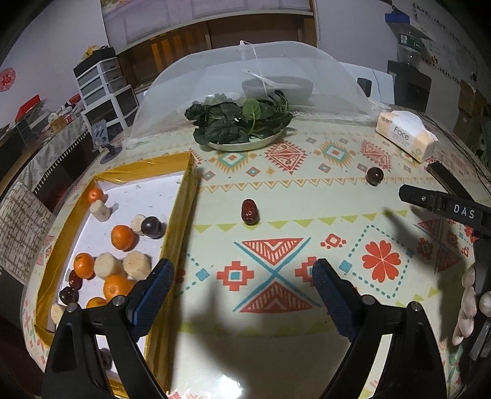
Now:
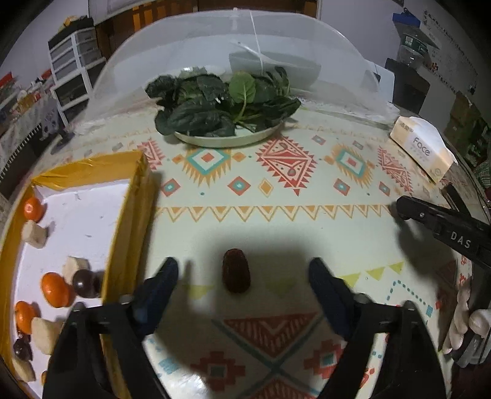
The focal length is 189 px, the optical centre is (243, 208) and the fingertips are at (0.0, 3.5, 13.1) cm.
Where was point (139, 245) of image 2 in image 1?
[189, 208]
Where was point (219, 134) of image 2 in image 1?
[239, 142]
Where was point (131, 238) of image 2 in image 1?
[185, 204]
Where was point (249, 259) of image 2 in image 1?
[258, 209]
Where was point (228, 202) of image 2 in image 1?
[246, 181]
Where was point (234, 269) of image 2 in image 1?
[249, 211]
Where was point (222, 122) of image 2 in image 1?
[240, 134]
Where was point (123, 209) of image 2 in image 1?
[180, 188]
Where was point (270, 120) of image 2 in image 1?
[272, 130]
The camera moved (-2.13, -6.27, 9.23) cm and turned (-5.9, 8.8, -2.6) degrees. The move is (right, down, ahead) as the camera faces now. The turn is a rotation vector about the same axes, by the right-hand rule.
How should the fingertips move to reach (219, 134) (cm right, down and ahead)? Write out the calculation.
In image 1: (239, 142)
Lens distortion: small
Without the rotation = (239, 142) rotated by (5.9, -8.8, 2.6) degrees = (212, 117)
Parallax in y = 117 - 134 = -17 px
Pixels from centre = 117 - 208 = -91 px
Depth = (focal length · move down - pixels from centre · move ahead) / parallax = (189 · (-6.27) - (-91) · 9.23) / (-17) = (-1185.03 - (-839.93)) / (-17) = -345.1 / (-17) = 20.3 cm
Right of the camera ≈ -2.8 cm
Down from the camera ≈ -8.4 cm
Offset = (right, down, depth) - fingertips = (-2.8, -8.4, 20.3) - (0.0, 3.5, 13.1) = (-2.8, -11.9, 7.2) cm
Between the fingers? no
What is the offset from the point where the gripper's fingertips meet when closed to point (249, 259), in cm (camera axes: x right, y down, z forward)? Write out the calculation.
In image 1: (258, 209)
Lens distortion: small
Without the rotation = (258, 209) rotated by (5.9, -8.8, 2.6) degrees = (229, 189)
Parallax in y = 189 - 259 = -70 px
Pixels from centre = 189 - 208 = -19 px
Depth = (focal length · move down - pixels from centre · move ahead) / parallax = (189 · (-6.27) - (-19) · 9.23) / (-70) = (-1185.03 - (-175.37)) / (-70) = -1009.66 / (-70) = 14.4 cm
Right of the camera ≈ 0.4 cm
Down from the camera ≈ 4.0 cm
Offset = (right, down, depth) - fingertips = (0.4, 4.0, 14.4) - (0.0, 3.5, 13.1) = (0.4, 0.5, 1.3) cm
Between the fingers? maybe
